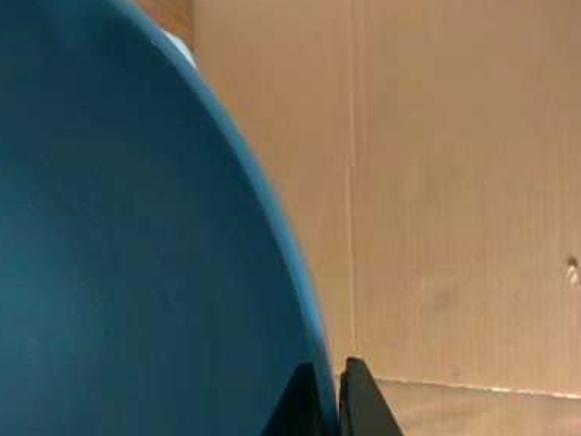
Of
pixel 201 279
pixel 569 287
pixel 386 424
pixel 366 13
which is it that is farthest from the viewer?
pixel 366 13

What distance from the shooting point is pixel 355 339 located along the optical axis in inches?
19.13

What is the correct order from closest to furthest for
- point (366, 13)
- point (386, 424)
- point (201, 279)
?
1. point (386, 424)
2. point (201, 279)
3. point (366, 13)

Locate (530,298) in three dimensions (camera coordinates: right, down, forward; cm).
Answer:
(20.9, 6.9, 42.1)

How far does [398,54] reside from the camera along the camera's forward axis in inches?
17.68

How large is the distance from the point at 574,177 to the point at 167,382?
38.8 centimetres

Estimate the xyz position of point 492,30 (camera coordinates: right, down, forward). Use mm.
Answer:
(172, -160, 416)

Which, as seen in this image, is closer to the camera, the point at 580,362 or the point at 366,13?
the point at 580,362

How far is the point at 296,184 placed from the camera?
49.7cm

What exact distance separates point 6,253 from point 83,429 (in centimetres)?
5.1

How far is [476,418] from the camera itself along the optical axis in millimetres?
447

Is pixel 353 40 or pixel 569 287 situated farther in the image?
pixel 353 40

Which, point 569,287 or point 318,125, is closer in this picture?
point 569,287

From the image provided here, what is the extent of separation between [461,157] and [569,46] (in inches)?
4.81

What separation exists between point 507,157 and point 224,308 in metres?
0.368

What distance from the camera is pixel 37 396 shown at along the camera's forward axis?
0.139 metres

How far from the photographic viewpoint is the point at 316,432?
68 millimetres

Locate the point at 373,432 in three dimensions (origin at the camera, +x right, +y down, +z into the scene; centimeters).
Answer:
(1.1, 2.8, 6.5)

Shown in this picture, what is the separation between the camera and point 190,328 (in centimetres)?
12.4

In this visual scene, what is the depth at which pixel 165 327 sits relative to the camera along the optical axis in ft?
0.415

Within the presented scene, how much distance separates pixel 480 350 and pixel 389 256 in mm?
117

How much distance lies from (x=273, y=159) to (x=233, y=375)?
39.7 cm

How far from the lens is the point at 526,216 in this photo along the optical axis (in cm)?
41.7
